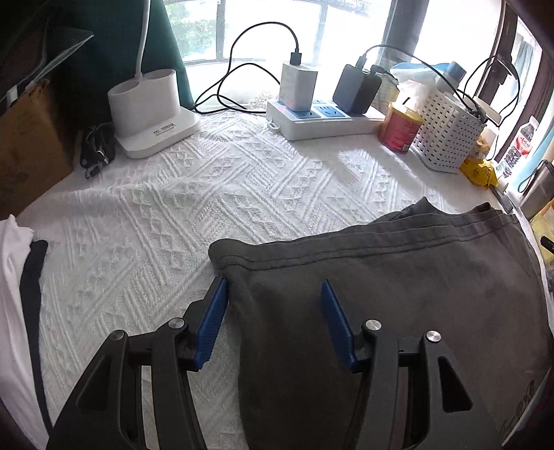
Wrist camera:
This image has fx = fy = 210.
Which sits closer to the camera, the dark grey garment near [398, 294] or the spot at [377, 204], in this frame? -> The dark grey garment near [398, 294]
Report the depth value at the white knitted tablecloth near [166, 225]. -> ~140 millimeters
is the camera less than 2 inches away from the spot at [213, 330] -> No
